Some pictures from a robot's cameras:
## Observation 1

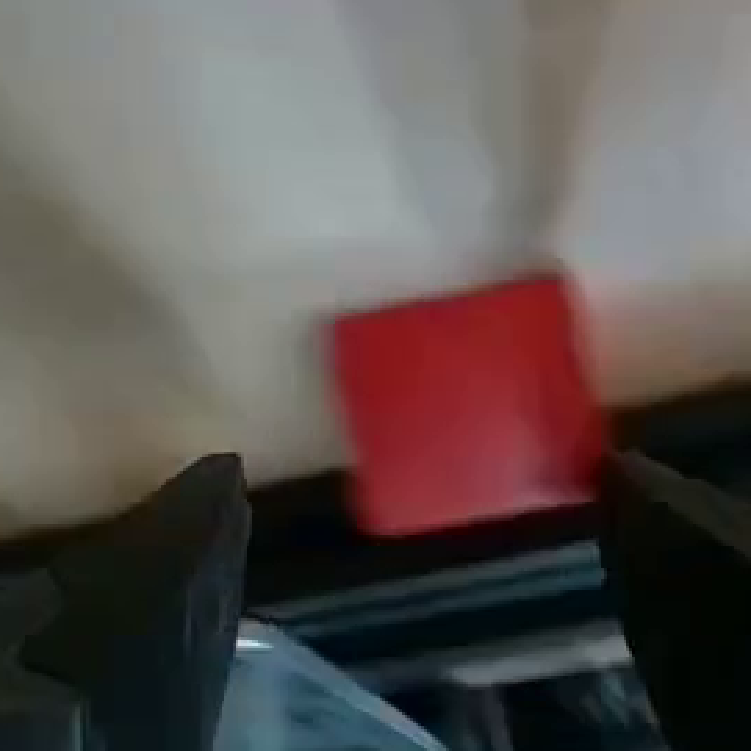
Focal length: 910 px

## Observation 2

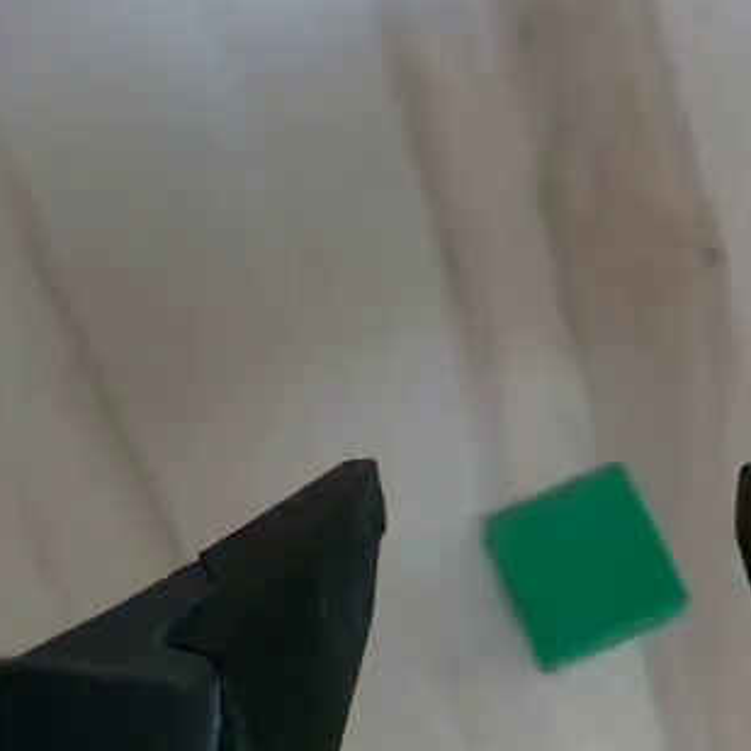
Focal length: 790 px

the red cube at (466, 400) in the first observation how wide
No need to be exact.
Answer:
Something like 3 cm.
